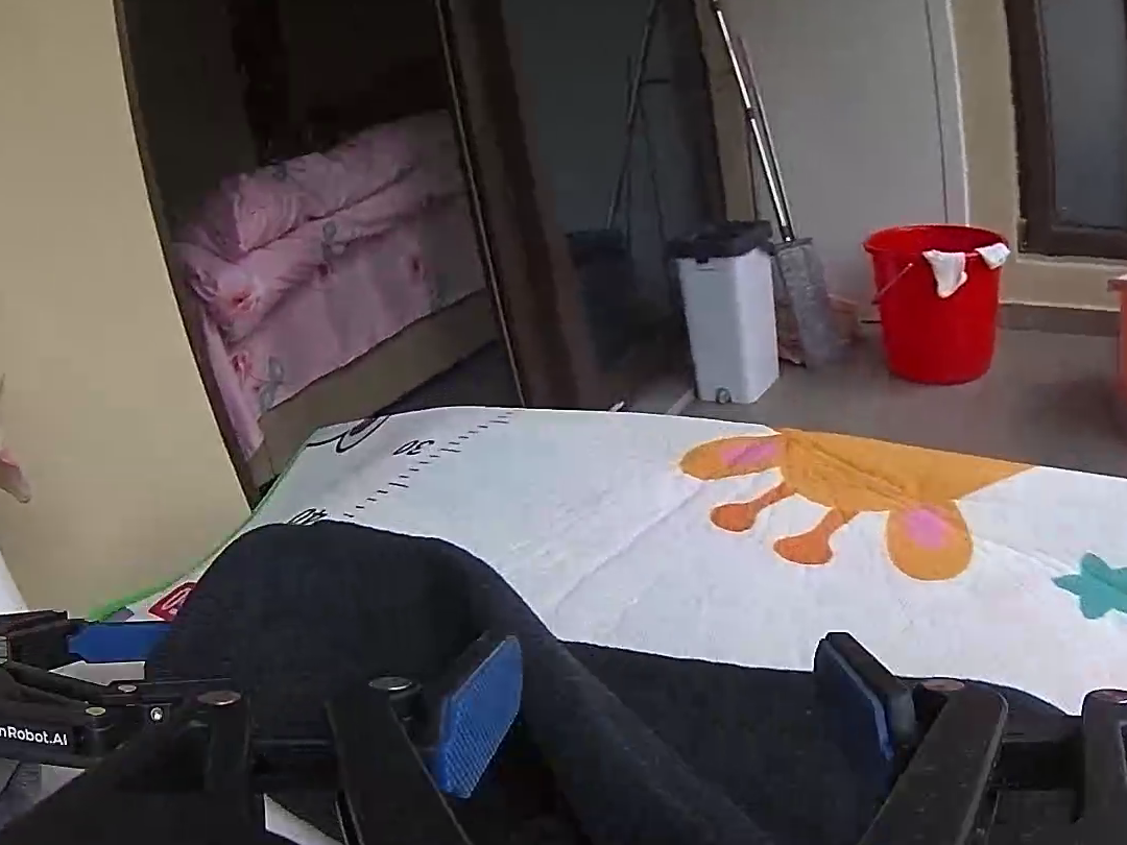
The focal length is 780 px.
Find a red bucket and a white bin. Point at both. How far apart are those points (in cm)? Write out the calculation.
Red bucket: at (931, 337), depth ~ 168.8 cm
White bin: at (722, 266), depth ~ 167.3 cm
Offset across the image ~ 50.1 cm
Depth offset = 168.8 - 167.3 = 1.5 cm
Distance = sqrt(offset across the image**2 + depth offset**2) = sqrt(50.1**2 + 1.5**2) = 50.1 cm
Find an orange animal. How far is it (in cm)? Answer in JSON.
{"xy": [844, 474], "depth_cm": 40.6}
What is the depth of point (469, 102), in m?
1.358
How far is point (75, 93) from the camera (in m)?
0.603
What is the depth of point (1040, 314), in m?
1.915
